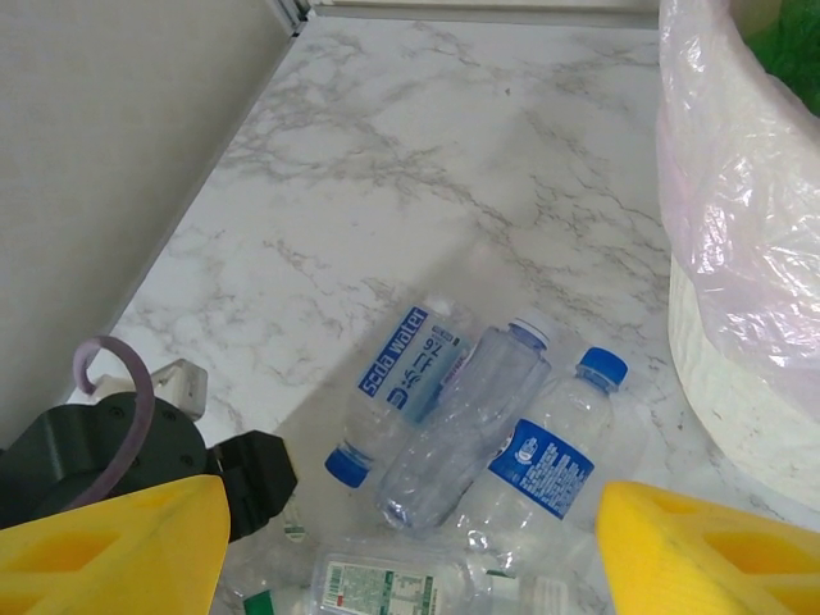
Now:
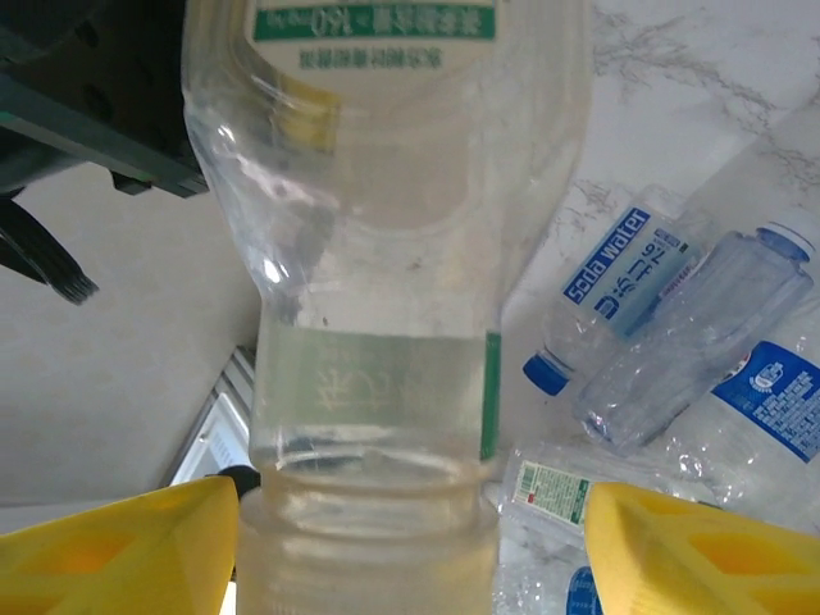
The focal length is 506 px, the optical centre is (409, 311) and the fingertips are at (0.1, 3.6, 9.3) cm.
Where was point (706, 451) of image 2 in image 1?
[489, 524]
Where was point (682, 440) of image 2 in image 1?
[469, 516]
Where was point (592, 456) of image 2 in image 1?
[395, 545]
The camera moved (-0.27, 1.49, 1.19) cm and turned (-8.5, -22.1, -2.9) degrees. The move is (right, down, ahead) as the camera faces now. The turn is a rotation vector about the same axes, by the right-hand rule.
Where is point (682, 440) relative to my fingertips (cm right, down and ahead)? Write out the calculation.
Same point in image 1: (469, 516)
Lens distortion: small
With the camera's turn undone = (469, 516) rotated by (8.5, 22.1, 2.9) degrees = (669, 460)
Disparity in y = 460 − 440 = 20 px
Pixels from centre = 460 − 311 = 149 px
Depth = (focal length × move down − pixels from centre × move ahead) ÷ disparity = (506 × 1.49 − 149 × 1.19) ÷ 20 = (753.94 − 177.31) ÷ 20 = 576.63 ÷ 20 = 28.8 cm
Right of the camera = (x − centre x) × depth ÷ focal length = (682 − 409) × 28.8 ÷ 506 = 15.5 cm
Down from the camera = (y − centre y) × depth ÷ focal length = (440 − 311) × 28.8 ÷ 506 = 7.3 cm
From the fingertips = (right, down, depth) − fingertips = (15.5, 7.3, 28.8) − (0.1, 3.6, 9.3) = (15.4, 3.7, 19.5) cm
Is that point where the fingertips would close? no
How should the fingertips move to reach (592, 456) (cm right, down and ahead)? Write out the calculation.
Same point in image 1: (395, 545)
Lens distortion: small
With the camera's turn undone = (395, 545) rotated by (8.5, 22.1, 2.9) degrees = (583, 473)
Disparity in y = 473 − 456 = 17 px
Pixels from centre = 473 − 311 = 162 px
Depth = (focal length × move down − pixels from centre × move ahead) ÷ disparity = (506 × 1.49 − 162 × 1.19) ÷ 17 = (753.94 − 192.78) ÷ 17 = 561.16 ÷ 17 = 33.0 cm
Right of the camera = (x − centre x) × depth ÷ focal length = (592 − 409) × 33.0 ÷ 506 = 11.9 cm
Down from the camera = (y − centre y) × depth ÷ focal length = (456 − 311) × 33.0 ÷ 506 = 9.5 cm
From the fingertips = (right, down, depth) − fingertips = (11.9, 9.5, 33.0) − (0.1, 3.6, 9.3) = (11.8, 5.9, 23.7) cm
Is that point where the fingertips would close? no
